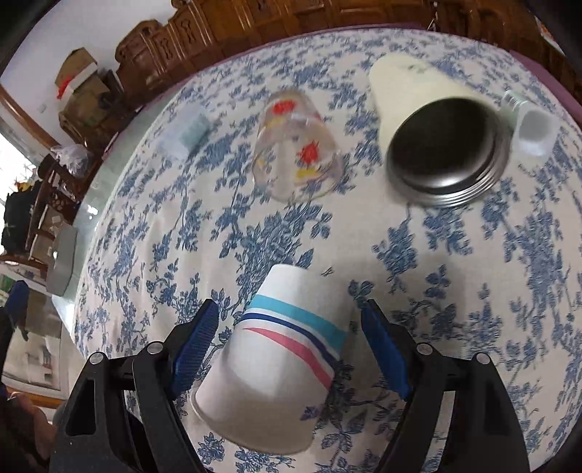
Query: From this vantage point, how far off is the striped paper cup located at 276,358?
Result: 3.1 in from the camera.
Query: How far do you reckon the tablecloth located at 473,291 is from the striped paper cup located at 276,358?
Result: About 5.2 in, straight-line.
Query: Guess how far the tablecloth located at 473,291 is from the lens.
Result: I'd say 4.3 in.
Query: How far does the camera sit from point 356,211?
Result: I'd estimate 6.4 in.
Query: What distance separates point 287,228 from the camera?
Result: Roughly 7.0 in.
